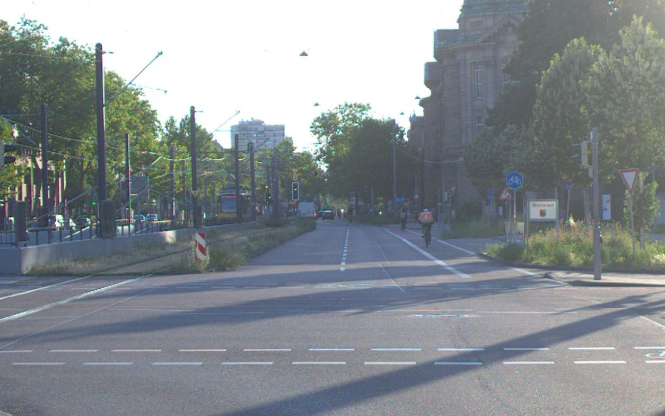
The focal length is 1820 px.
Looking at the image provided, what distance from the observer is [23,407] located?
14261 mm

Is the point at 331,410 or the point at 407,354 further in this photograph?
the point at 407,354

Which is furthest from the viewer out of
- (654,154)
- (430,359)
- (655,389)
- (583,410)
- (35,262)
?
(654,154)

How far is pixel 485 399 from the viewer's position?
14762mm

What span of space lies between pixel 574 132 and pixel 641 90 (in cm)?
1458

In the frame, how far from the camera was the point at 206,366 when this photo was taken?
59.1 feet

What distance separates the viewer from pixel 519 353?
19.6m

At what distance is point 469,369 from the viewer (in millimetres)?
17625

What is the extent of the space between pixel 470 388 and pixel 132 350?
5686 millimetres

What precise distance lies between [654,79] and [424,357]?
37.3m

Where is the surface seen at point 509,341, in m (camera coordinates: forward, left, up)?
(20.91, -2.04, -1.54)

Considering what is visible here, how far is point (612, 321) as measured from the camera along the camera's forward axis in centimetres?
2475

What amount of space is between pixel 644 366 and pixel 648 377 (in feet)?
4.14

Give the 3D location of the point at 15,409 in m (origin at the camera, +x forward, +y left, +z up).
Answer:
(14.21, 2.47, -1.56)

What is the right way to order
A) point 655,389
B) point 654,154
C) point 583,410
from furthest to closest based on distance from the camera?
1. point 654,154
2. point 655,389
3. point 583,410

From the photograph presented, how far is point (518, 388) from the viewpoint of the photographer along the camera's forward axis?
621 inches

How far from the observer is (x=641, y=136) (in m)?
54.9

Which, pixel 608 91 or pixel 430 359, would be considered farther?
pixel 608 91

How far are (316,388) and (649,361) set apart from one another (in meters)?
4.22

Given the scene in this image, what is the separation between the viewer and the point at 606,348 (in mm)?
19954

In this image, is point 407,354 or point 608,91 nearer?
point 407,354

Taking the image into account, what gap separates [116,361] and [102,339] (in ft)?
10.5

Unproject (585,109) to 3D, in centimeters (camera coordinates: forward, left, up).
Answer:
(6878, -960, 372)
